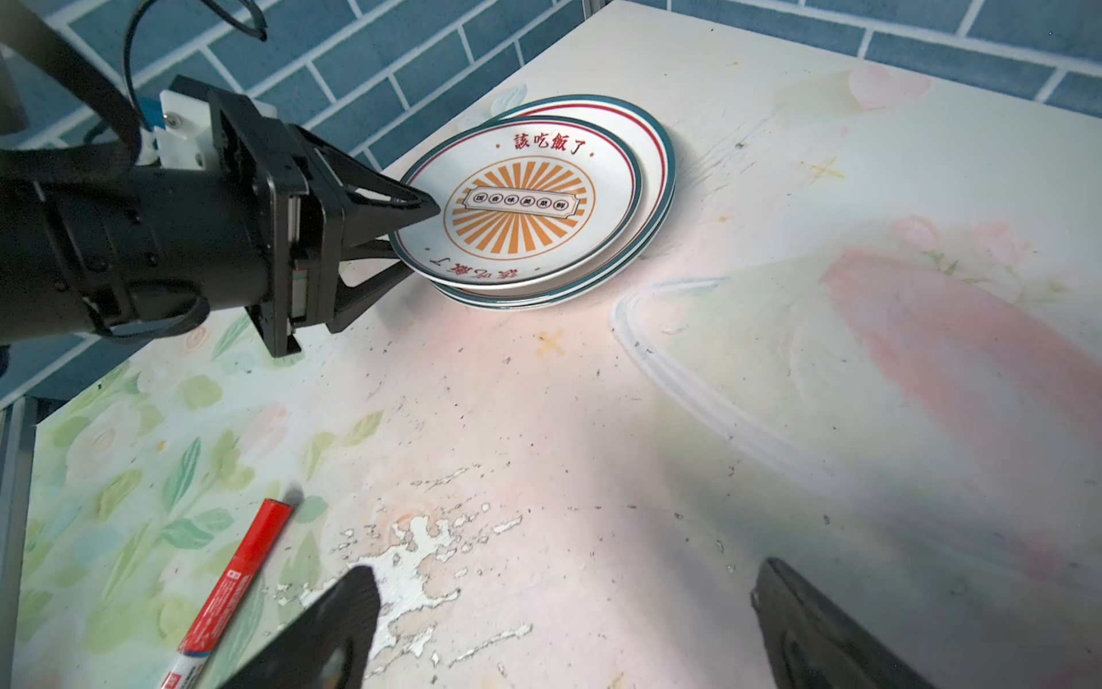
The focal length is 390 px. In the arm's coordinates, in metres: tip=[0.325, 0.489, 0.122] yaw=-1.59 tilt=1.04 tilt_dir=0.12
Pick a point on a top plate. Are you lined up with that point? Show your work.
Top plate: pixel (534, 185)
Where the gripper would land if lowered straight down: (609, 600)
Gap right in the picture ~ -0.037 m
Gap up in the picture ~ 0.267 m
Picture right, in the arm's axes = (cos(yaw), sin(yaw)) = (cos(-1.59), sin(-1.59)) = (-0.019, -1.000)
Picture up, in the arm's axes = (-sin(yaw), cos(yaw)) = (1.000, -0.019)
Move = gap right * picture right + gap up * picture up = -0.037 * (-0.019, -1.000) + 0.267 * (1.000, -0.019) = (0.268, 0.032) m
New position = tip + move = (0.325, 0.489) + (0.268, 0.032) = (0.593, 0.521) m
Distance to move = sqrt(0.268**2 + 0.032**2) = 0.270 m
Lined up (within 0.02 m)? 0.270 >= 0.02, so no
